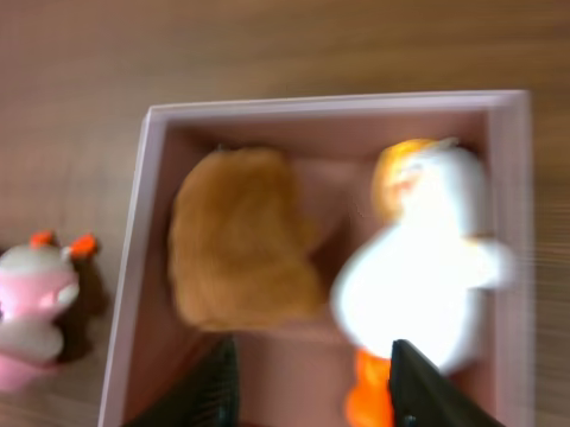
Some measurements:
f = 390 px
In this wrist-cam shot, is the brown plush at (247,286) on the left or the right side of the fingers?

left

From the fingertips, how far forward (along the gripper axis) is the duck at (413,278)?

8.7 cm

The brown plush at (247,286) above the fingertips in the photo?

yes

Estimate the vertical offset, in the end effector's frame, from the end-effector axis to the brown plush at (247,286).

down 5.3 cm

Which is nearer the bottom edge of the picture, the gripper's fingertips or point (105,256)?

the gripper's fingertips

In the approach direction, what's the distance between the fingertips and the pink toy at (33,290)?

16.1 cm

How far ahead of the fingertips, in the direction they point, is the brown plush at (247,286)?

10.2 cm

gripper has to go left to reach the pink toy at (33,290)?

yes

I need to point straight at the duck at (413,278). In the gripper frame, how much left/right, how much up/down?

right 4.5 cm, down 3.7 cm

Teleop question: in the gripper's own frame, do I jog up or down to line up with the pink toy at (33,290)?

down

